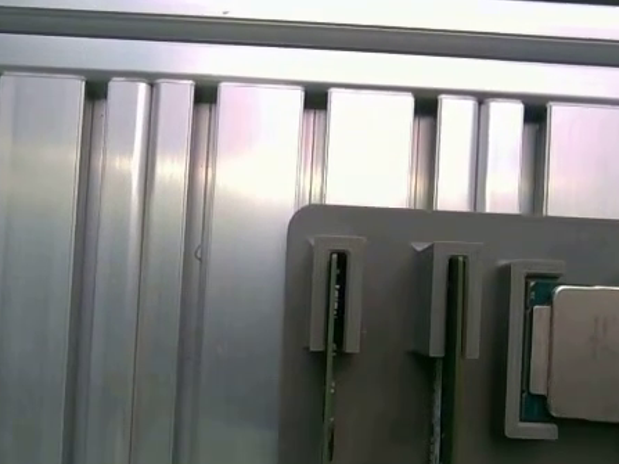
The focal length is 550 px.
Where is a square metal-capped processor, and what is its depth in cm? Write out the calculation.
Location: (609, 348)
Edges: (605, 422), (611, 287)
Size in pixels = sqrt((611 - 605)^2 + (422 - 287)^2) = 135 px
True size ≈ 4.3 cm
Distance from the camera = focal length * true size / size in pixels = 550 * 4.3 / 135 = 17.5 cm
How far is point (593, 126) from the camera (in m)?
0.20
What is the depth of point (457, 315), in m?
0.16
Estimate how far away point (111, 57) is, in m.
0.19
